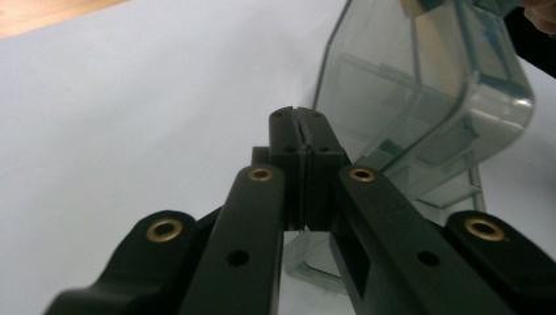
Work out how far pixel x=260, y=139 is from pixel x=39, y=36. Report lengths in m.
Just about 0.202 meters.
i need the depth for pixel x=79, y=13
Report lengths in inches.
10.4 inches from the camera.
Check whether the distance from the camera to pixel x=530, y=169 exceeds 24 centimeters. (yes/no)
Yes.
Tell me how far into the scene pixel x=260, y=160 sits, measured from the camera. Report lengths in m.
Its depth is about 0.098 meters.
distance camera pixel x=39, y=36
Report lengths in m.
It's 0.235 meters away.
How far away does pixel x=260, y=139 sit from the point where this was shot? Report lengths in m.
0.237 meters or so.
